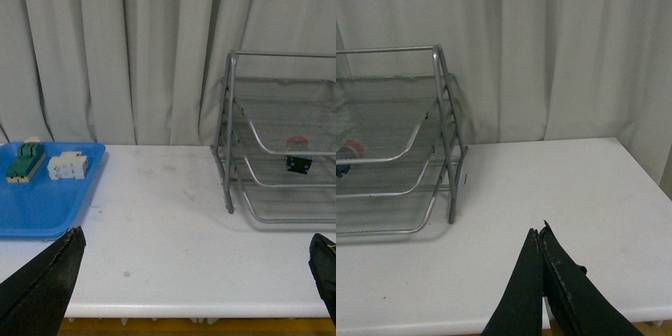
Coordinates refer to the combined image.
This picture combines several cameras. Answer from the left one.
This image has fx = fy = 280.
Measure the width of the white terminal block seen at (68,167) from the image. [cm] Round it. Approx. 9 centimeters.
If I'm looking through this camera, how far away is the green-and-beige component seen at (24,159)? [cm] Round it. Approx. 64 centimeters.
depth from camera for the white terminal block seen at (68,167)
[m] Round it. Approx. 0.61 meters.
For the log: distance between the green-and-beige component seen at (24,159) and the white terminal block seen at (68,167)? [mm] Approx. 118 millimeters.
